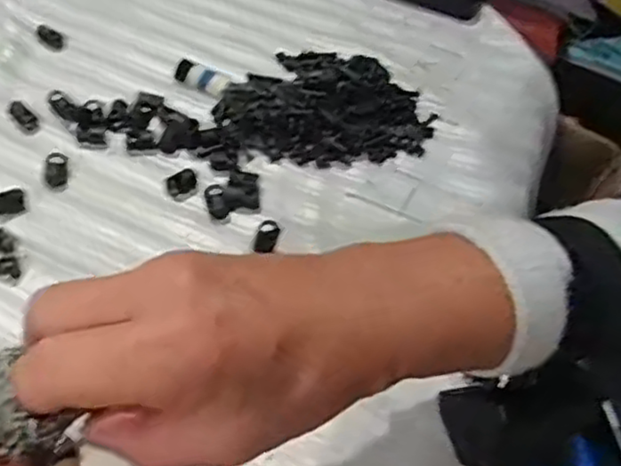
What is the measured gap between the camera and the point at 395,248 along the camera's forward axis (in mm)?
264

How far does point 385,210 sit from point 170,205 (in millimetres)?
130

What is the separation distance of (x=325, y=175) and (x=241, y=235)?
0.075m

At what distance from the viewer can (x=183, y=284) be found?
0.684ft

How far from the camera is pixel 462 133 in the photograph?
48.6cm

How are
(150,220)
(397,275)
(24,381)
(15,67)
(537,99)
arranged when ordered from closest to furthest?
(24,381) < (397,275) < (150,220) < (15,67) < (537,99)

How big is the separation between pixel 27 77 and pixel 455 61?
0.310 meters

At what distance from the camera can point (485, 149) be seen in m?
0.478

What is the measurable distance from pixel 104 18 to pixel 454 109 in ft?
0.867

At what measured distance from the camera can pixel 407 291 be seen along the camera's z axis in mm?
251

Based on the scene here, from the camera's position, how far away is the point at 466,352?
253 millimetres

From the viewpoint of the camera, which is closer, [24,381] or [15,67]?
[24,381]

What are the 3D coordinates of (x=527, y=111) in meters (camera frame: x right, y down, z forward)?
(0.144, -0.084, 0.504)

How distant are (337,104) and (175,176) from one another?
0.402 ft

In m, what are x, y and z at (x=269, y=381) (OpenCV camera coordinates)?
(-0.013, 0.044, 0.211)

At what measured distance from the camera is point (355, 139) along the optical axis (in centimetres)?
46.0

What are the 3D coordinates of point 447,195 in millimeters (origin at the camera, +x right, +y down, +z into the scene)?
(82, -24, 452)

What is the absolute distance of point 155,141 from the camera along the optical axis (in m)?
0.430

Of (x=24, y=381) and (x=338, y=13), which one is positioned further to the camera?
(x=338, y=13)

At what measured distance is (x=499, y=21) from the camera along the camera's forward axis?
1.845ft

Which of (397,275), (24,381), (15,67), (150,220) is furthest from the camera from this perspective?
(15,67)

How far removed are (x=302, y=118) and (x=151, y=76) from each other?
112 mm

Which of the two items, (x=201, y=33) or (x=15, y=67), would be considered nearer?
(x=15, y=67)
